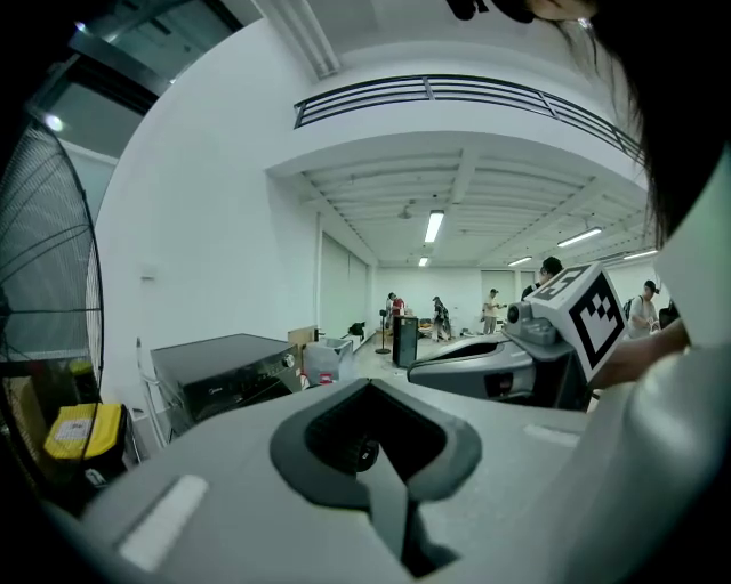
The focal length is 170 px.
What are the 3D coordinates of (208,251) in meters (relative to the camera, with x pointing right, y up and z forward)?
(-1.095, 0.303, 0.941)

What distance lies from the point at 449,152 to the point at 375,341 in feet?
15.537

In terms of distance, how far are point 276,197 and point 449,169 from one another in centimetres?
189.1

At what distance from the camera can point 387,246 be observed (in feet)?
15.403

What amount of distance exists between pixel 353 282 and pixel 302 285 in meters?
2.395

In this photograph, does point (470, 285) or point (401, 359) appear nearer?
point (401, 359)

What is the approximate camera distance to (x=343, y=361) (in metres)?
1.980

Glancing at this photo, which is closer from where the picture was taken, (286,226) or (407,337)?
(286,226)

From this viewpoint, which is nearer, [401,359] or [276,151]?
[276,151]

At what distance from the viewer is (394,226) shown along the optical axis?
10.829 feet

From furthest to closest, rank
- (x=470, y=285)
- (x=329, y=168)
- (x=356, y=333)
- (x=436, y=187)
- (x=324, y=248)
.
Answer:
1. (x=470, y=285)
2. (x=356, y=333)
3. (x=324, y=248)
4. (x=436, y=187)
5. (x=329, y=168)

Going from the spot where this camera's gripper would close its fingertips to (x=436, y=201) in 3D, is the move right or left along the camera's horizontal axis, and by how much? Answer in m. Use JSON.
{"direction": "right", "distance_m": 1.041}

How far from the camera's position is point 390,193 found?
2175 mm

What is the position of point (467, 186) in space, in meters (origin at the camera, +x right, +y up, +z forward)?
(1.171, 1.248, 1.624)

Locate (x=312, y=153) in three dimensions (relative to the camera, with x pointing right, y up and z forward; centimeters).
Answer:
(-46.1, 122.9, 121.5)

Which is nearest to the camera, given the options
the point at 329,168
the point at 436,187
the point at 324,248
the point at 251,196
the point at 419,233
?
the point at 251,196

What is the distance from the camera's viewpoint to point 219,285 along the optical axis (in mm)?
1049

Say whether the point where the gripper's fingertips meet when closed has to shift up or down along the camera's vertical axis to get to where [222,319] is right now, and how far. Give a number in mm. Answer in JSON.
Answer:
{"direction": "down", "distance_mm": 135}

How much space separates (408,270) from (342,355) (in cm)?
454.3

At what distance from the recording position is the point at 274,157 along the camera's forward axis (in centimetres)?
130.6

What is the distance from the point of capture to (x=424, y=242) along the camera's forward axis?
4072 mm

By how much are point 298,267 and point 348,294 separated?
7.138ft

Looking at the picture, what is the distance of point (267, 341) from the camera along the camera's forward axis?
2.845 feet

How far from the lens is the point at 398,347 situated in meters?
3.216

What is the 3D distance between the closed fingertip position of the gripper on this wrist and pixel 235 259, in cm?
152.9

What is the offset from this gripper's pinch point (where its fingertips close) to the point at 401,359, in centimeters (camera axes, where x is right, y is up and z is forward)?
(67.8, -119.9, 304.8)

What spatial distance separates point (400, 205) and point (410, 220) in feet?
1.906
